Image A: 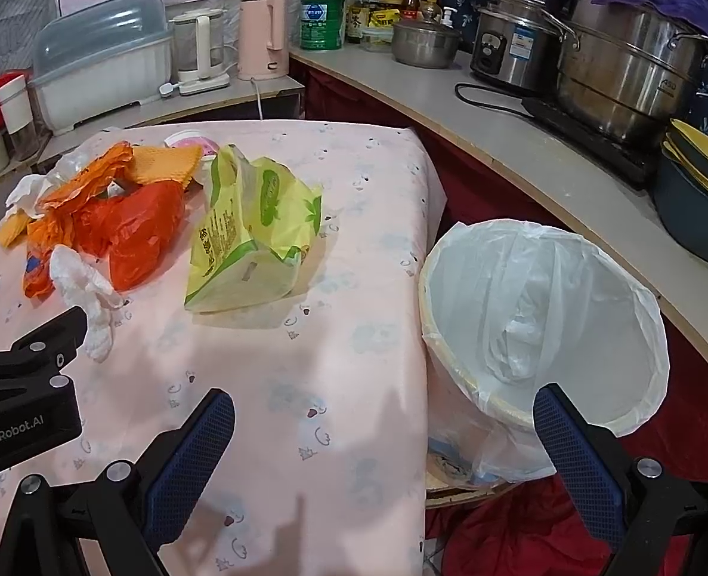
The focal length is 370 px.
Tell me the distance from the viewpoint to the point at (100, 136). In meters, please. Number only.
0.597
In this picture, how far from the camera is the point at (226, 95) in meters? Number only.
0.787
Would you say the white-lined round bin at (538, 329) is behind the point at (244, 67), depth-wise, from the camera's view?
nope
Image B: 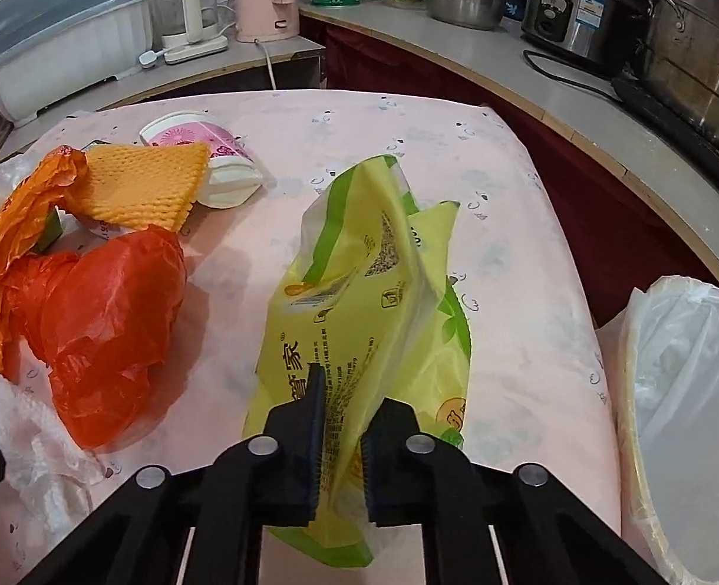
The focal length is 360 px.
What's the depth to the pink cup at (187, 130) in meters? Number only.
0.233
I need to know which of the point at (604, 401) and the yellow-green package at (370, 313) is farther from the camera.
point at (604, 401)
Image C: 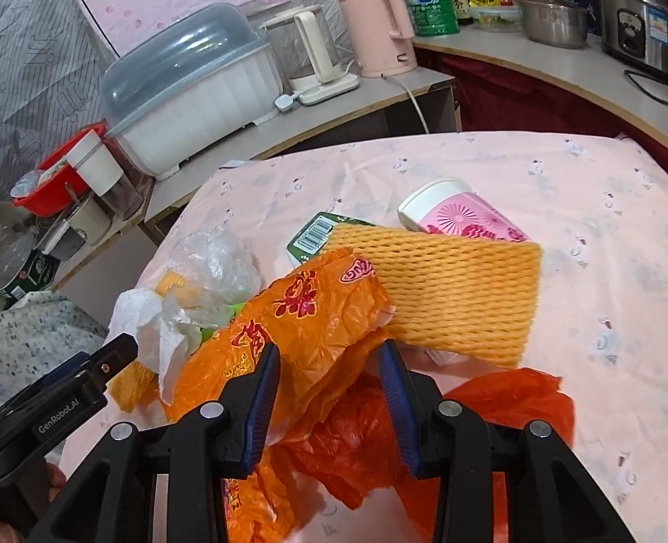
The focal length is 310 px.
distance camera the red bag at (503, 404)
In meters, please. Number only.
0.103
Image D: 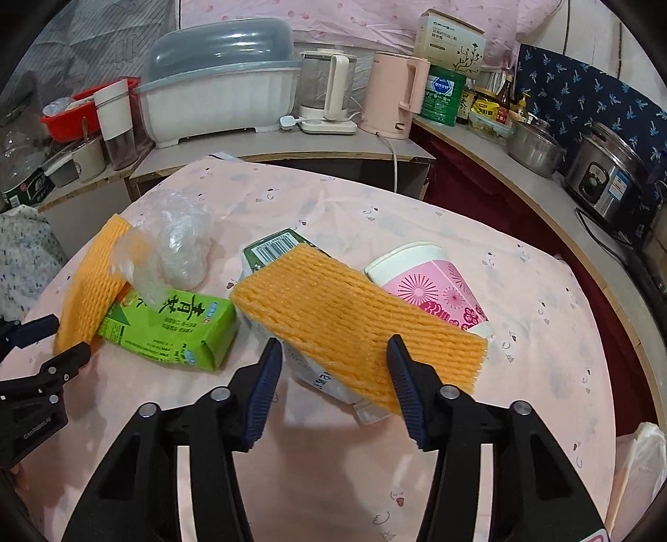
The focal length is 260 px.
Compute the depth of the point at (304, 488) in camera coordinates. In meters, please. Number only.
0.110
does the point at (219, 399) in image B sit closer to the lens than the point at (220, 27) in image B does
yep
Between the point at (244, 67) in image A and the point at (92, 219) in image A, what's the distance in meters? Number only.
0.761
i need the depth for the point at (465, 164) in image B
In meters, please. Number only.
0.293
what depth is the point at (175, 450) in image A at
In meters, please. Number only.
0.077
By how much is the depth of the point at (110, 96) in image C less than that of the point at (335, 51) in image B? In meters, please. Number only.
0.252
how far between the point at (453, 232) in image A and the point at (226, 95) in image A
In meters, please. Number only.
0.734
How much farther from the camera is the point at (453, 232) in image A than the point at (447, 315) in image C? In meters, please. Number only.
0.206
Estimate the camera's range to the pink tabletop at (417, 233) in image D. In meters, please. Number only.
0.274
